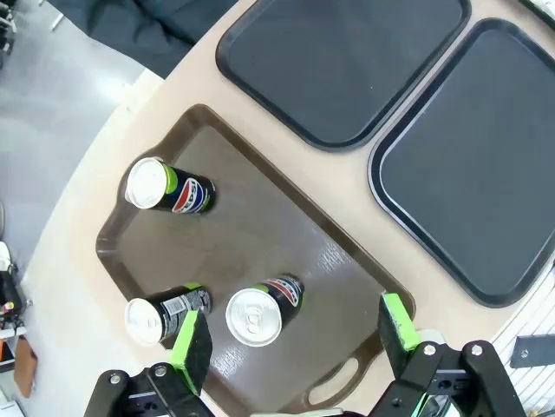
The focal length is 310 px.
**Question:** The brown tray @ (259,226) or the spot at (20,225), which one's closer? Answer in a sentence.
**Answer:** In this photo, of the spot at (20,225) and the brown tray @ (259,226), the one closer to the camera is the brown tray @ (259,226).

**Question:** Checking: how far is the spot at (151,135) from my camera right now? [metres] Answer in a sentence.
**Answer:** The spot at (151,135) is at a depth of 0.443 metres.

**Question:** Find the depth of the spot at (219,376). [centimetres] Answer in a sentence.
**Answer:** The spot at (219,376) has a depth from the camera of 39.6 centimetres.

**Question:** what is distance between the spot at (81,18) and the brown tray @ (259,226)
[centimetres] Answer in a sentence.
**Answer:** The real-world distance between the spot at (81,18) and the brown tray @ (259,226) is approximately 44.7 centimetres.

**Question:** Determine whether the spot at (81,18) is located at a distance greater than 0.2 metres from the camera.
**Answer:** yes

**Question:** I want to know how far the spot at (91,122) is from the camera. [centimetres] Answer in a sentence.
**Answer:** The estimated depth of the spot at (91,122) from the camera is 128.2 centimetres.

